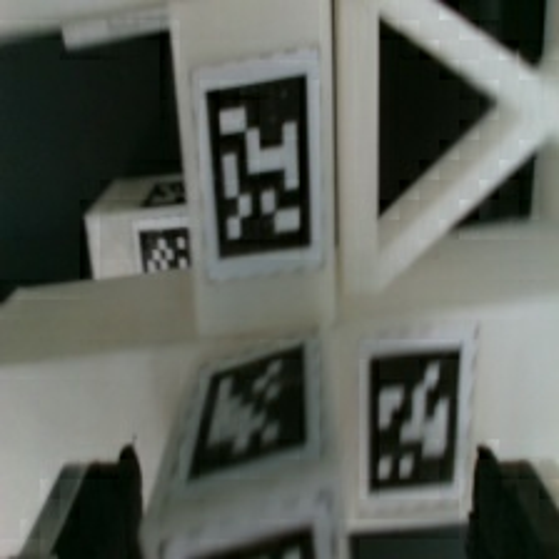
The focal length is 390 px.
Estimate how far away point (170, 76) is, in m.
0.173
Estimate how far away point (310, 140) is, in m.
0.077
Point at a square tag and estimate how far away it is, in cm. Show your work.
Position in the image: (258, 128)
Endpoints: (203, 168), (317, 161)
Size in pixels = √((317 − 203)² + (168 − 161)²) = 114 px
True size ≈ 2.3 cm
Depth = focal length × true size ÷ size in pixels = 390 × 2.3 ÷ 114 = 7.9 cm
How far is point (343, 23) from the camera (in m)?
0.079
